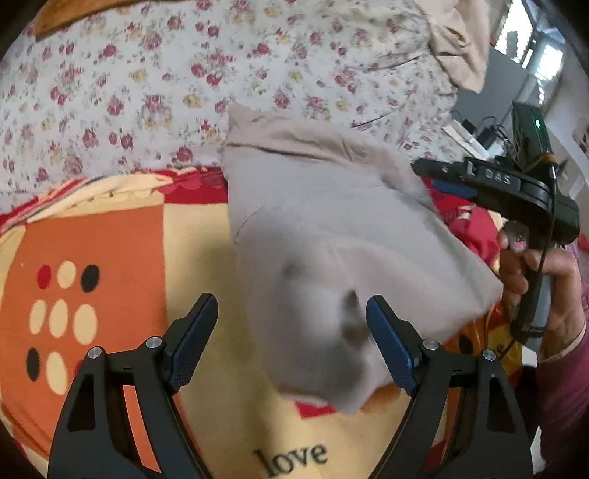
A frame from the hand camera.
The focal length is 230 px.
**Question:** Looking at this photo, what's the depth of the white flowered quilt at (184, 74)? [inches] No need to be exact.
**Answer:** That's 9 inches.

